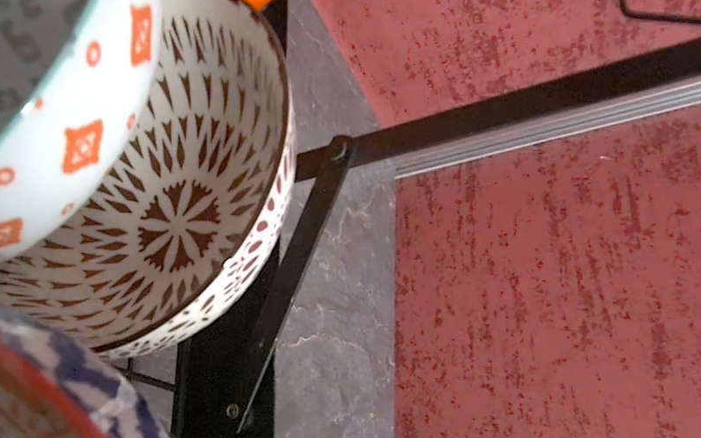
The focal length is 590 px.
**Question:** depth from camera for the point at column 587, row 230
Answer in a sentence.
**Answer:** Looking through the camera, the point at column 587, row 230 is about 66.6 centimeters away.

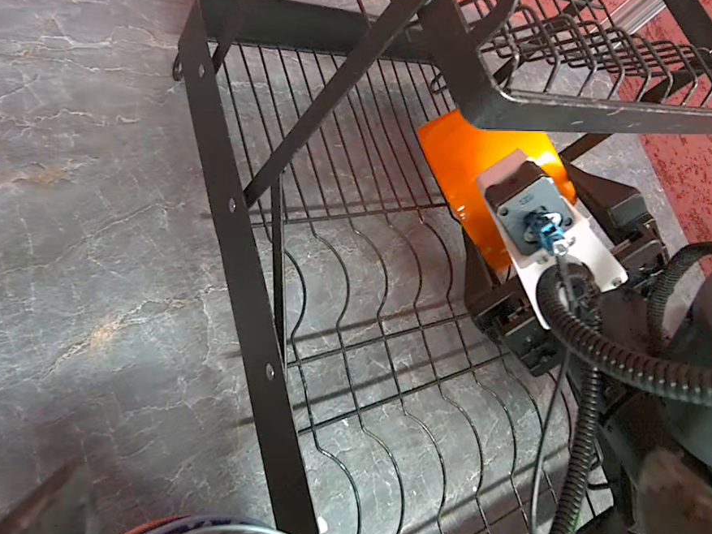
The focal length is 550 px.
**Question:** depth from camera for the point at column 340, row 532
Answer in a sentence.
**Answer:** Looking through the camera, the point at column 340, row 532 is about 36.4 centimeters away.

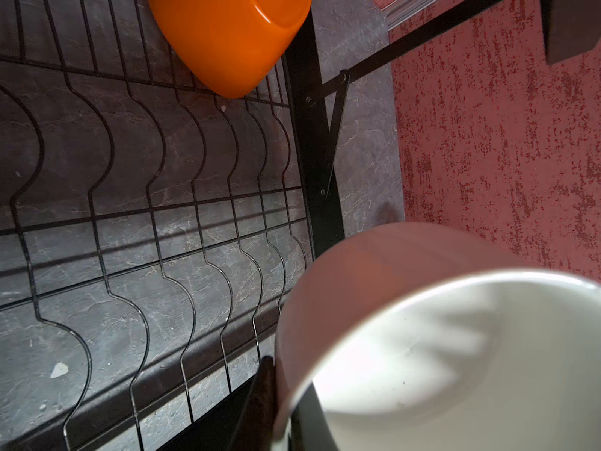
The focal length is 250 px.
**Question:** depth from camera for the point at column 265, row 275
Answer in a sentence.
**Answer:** Looking through the camera, the point at column 265, row 275 is about 28.2 centimeters away.

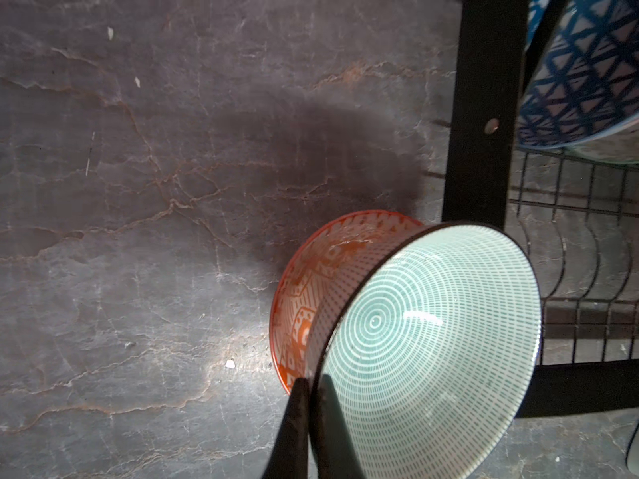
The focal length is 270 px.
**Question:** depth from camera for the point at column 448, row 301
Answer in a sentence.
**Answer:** Looking through the camera, the point at column 448, row 301 is about 14.1 centimeters away.

